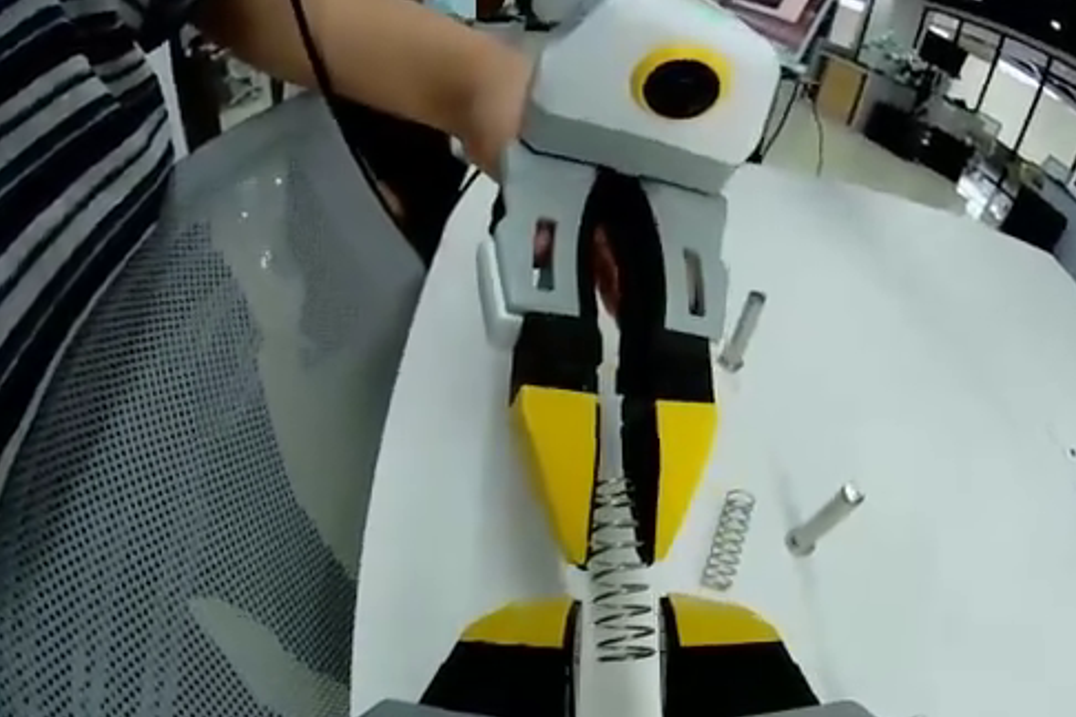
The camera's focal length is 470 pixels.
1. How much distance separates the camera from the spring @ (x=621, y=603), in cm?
about 12.0 cm
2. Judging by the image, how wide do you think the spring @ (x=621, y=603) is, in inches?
about 0.6 in
